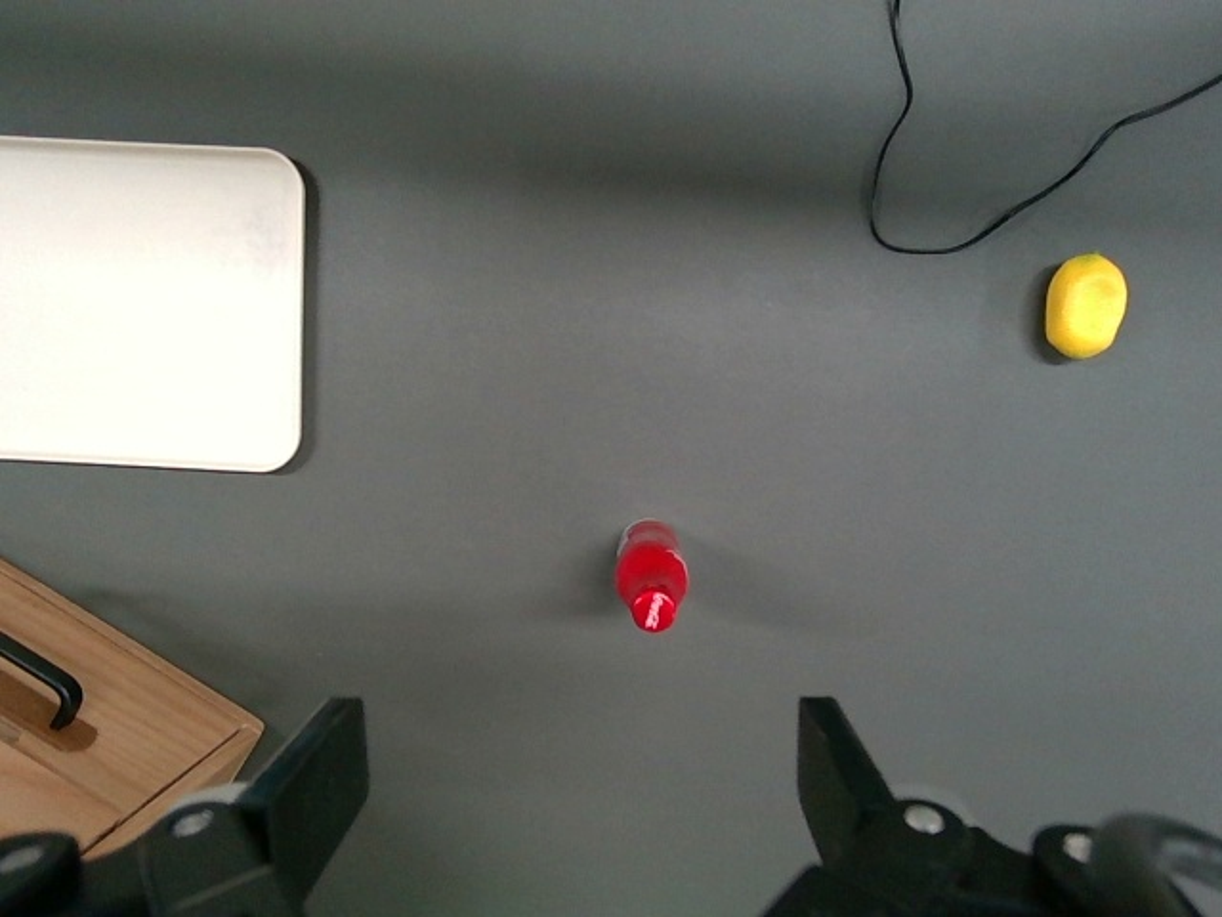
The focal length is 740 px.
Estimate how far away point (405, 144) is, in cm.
60.7
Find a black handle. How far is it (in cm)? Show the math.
Pixel: (48, 679)
Edges: (20, 642), (73, 717)
Apparent span = √((73 - 20)² + (717 - 642)²) = 92 px
Real span ≈ 6.7 cm
Depth = focal length × real span / apparent span = 740 × 6.7 / 92 = 53.9 cm
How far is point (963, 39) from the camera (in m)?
0.598
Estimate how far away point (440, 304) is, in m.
0.619
